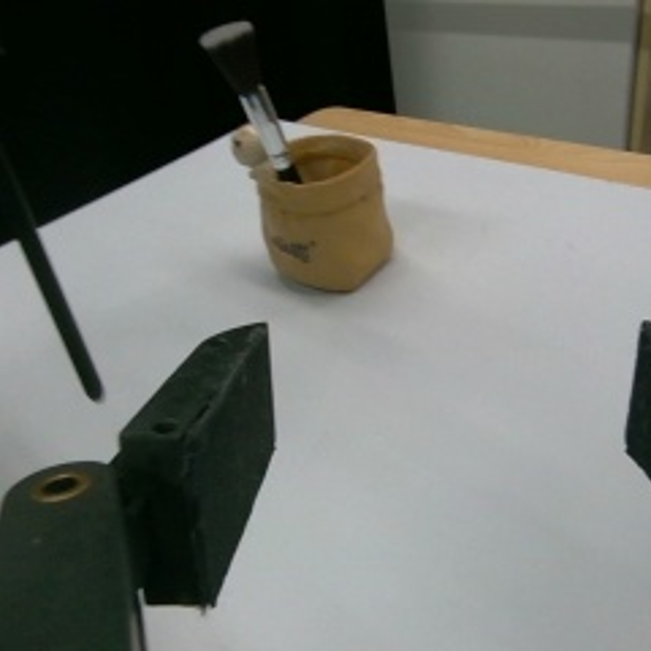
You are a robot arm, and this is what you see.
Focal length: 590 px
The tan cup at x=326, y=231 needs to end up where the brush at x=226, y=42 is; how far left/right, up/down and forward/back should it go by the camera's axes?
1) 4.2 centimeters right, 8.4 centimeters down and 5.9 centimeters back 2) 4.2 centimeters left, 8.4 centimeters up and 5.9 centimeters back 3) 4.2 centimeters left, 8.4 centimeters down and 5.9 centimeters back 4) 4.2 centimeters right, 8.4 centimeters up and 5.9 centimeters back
2)
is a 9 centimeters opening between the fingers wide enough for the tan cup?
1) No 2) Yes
2)
